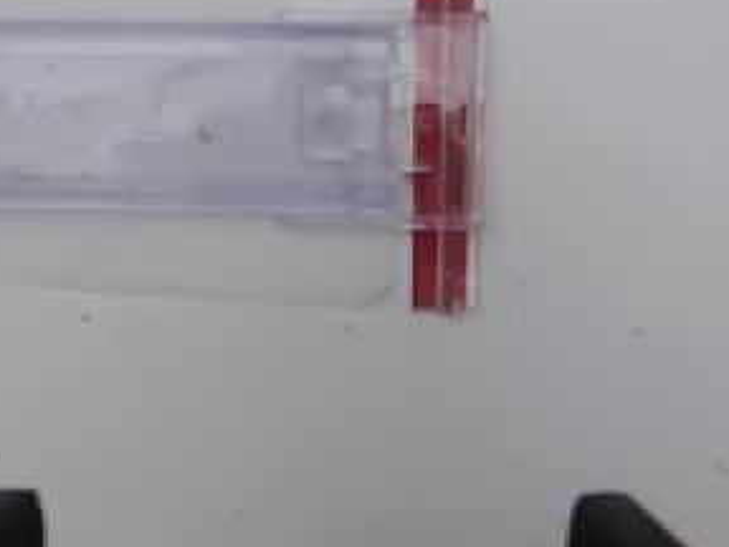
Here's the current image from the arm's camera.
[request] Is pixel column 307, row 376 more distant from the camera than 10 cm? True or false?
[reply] True.
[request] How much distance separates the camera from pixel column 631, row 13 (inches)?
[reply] About 8.6 in.
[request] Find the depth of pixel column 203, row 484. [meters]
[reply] About 0.240 m.
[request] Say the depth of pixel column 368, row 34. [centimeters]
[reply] About 21.7 cm.
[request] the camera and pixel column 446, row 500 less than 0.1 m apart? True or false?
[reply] False.
